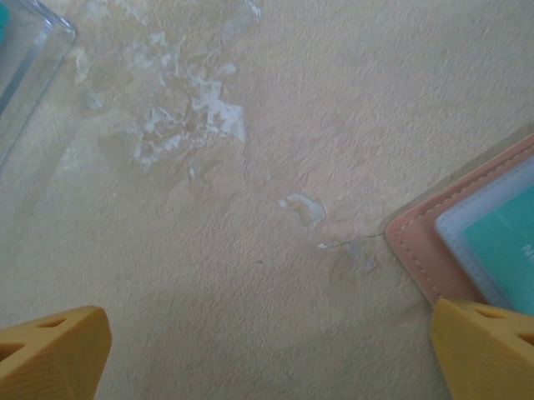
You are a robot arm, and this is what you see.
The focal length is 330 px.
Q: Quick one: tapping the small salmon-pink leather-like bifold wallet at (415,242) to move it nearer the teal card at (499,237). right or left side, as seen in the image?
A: left
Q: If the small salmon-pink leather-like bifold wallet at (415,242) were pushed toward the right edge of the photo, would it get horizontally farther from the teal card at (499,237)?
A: no
